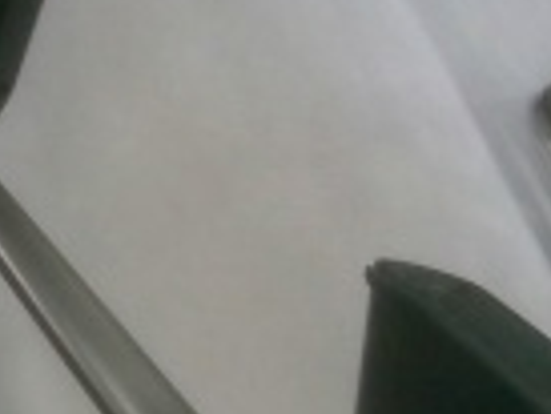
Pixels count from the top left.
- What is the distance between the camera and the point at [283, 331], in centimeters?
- Roughly 18.9 cm from the viewpoint.
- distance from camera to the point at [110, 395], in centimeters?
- It's about 10.3 cm away.
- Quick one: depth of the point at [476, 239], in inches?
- That's 9.2 in.
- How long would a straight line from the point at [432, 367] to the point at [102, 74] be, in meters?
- I'd say 0.129 m.
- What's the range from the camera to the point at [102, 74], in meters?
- I'd estimate 0.196 m.
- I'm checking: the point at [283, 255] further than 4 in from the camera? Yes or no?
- Yes.
